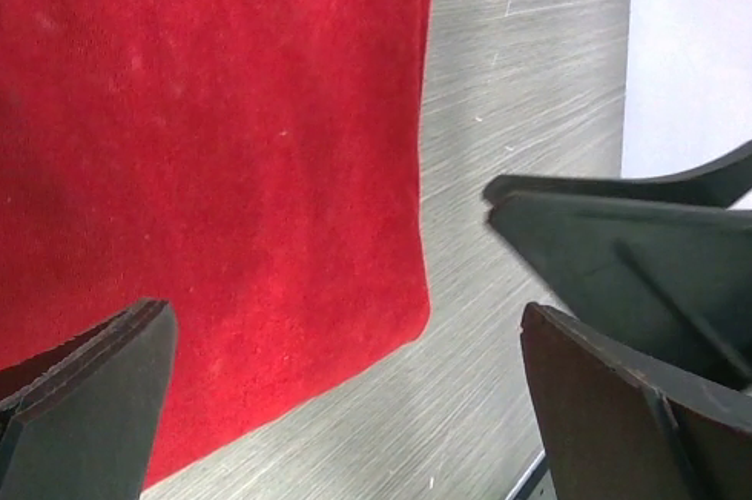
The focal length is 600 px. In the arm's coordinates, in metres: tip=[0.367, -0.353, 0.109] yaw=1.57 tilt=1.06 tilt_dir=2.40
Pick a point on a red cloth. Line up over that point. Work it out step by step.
Red cloth: at (146, 75)
Going straight down, the gripper lands at: (177, 272)
Error right in the image ≈ -0.008 m
Error up in the image ≈ 0.061 m
Image right, in the arm's axes = (cos(yaw), sin(yaw)) = (cos(1.57), sin(1.57)) = (0.001, 1.000)
Image up, in the arm's axes = (-sin(yaw), cos(yaw)) = (-1.000, 0.001)
Move = error right × image right + error up × image up = -0.008 × (0.001, 1.000) + 0.061 × (-1.000, 0.001) = (-0.061, -0.008) m
Target = tip + move = (0.367, -0.353) + (-0.061, -0.008) = (0.306, -0.361) m
Distance to move = √((-0.061)² + (-0.008)²) = 0.062 m
Lined up before moving (within 0.02 m)? 0.062 ≥ 0.02, so no
